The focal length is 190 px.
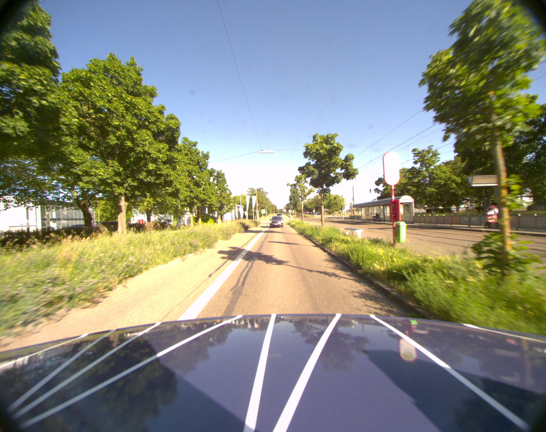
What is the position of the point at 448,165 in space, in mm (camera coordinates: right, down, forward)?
(34114, -10323, 37574)

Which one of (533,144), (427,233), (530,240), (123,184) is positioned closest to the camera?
(530,240)

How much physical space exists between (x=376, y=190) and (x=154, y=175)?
168ft

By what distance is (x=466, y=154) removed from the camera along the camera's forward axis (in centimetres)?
2401

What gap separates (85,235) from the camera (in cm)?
1659

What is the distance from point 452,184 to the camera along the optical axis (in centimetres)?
3329

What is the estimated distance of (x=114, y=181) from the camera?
462 inches

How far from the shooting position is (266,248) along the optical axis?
9974mm

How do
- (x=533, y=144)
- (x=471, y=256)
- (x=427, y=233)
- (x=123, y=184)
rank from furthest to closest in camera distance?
(x=533, y=144) > (x=123, y=184) > (x=427, y=233) > (x=471, y=256)

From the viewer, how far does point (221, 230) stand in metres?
13.7

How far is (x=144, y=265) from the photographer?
4.66 metres

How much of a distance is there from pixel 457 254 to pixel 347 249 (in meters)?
3.67

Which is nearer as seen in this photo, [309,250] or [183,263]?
[183,263]

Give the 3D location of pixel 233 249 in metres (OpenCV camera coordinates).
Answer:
(-2.09, 1.62, 9.97)

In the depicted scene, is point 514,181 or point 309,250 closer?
point 309,250

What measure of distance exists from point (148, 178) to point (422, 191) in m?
41.2

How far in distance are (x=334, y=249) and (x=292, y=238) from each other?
6.38m

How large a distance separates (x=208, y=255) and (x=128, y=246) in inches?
124

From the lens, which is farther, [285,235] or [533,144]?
[533,144]

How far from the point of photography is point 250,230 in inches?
909

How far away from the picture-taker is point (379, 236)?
11.7 meters

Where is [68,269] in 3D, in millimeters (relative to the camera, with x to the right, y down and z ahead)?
(-4413, 1095, 4127)

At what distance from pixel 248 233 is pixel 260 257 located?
1108 centimetres
